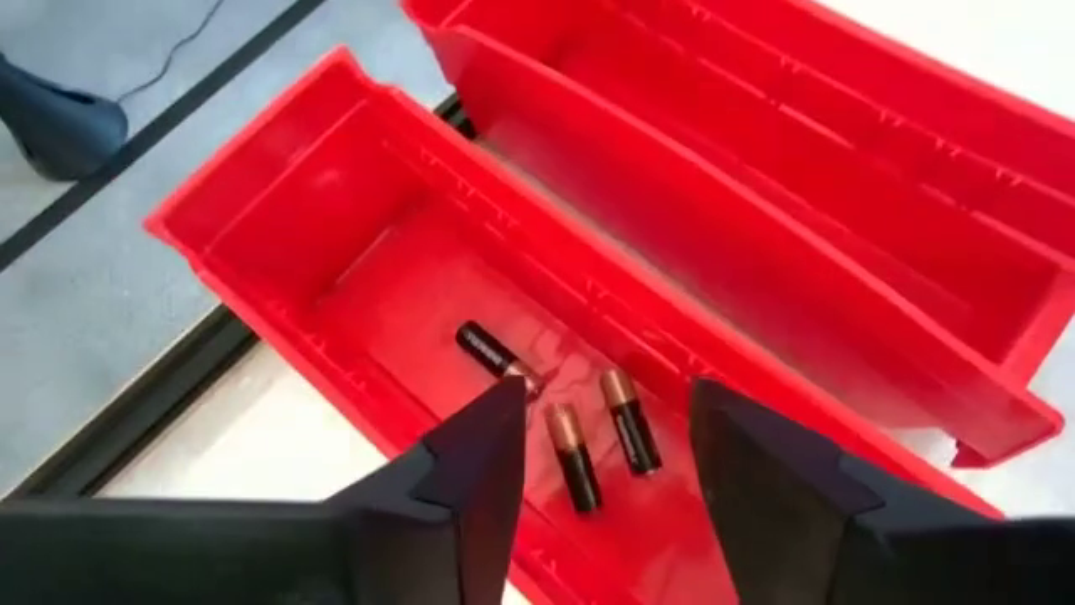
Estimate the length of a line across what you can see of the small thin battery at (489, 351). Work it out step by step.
Physical size ≈ 5.0 cm
Edges: (461, 328), (539, 394)
Size in pixels = √((539 − 461)² + (394 − 328)²) = 102 px
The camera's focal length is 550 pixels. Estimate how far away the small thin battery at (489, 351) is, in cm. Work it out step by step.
Distance from the camera = focal length × physical size / size in pixels = 550 × 5.0 / 102 = 27.0 cm
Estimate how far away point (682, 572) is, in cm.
23.7
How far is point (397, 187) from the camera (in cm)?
28.5
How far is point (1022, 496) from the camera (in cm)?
23.6
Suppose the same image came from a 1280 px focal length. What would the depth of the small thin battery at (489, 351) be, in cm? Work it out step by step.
Distance from the camera = focal length × physical size / size in pixels = 1280 × 5.0 / 102 = 62.7 cm
